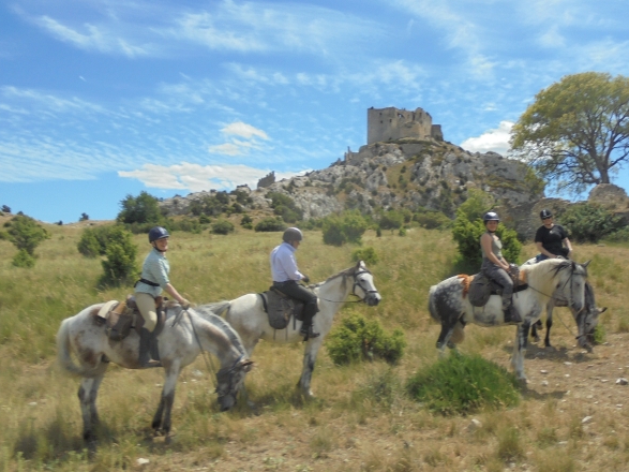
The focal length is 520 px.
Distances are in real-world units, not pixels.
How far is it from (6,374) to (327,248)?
40.6 ft

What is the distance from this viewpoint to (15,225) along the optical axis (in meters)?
29.4

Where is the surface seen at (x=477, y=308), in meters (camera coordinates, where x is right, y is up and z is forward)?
(2.58, -1.14, 8.22)

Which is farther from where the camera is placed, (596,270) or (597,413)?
(596,270)

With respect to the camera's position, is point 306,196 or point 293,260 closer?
point 293,260

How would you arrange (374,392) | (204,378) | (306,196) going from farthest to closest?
(306,196) → (204,378) → (374,392)

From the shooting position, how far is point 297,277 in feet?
23.9

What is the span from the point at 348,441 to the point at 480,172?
77.2 m

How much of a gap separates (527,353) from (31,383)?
349 inches

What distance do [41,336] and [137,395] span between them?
5.04m

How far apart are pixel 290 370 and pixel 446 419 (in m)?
3.17

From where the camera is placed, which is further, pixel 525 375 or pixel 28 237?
pixel 28 237

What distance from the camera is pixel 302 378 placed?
766cm

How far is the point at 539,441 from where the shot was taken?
5584mm

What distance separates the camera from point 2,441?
614cm

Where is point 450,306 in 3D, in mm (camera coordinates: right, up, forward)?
(2200, -1134, 8411)

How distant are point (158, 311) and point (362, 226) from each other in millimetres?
19489

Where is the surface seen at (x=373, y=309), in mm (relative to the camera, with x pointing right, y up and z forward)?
(1415, -1758, 12514)

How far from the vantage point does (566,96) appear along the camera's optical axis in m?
33.7

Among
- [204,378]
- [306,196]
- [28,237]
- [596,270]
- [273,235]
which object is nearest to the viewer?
[204,378]

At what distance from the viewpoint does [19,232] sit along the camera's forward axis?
87.6 ft

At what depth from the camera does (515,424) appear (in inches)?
235

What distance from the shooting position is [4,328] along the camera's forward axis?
11.8m
